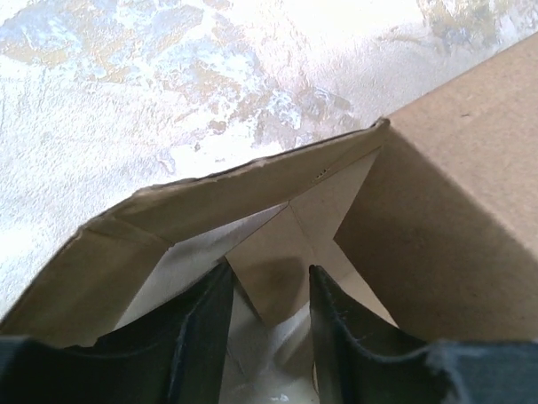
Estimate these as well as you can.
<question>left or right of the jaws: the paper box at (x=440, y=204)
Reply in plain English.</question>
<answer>In this image, the paper box at (x=440, y=204) sits on the gripper's right.</answer>
